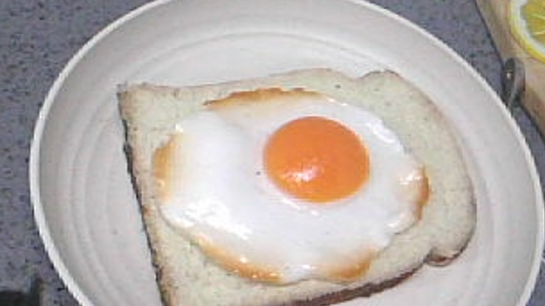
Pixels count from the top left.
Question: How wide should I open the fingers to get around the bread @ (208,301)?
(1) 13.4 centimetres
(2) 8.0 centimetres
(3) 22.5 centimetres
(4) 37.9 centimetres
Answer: (1) 13.4 centimetres

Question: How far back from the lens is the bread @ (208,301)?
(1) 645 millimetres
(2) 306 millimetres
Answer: (2) 306 millimetres

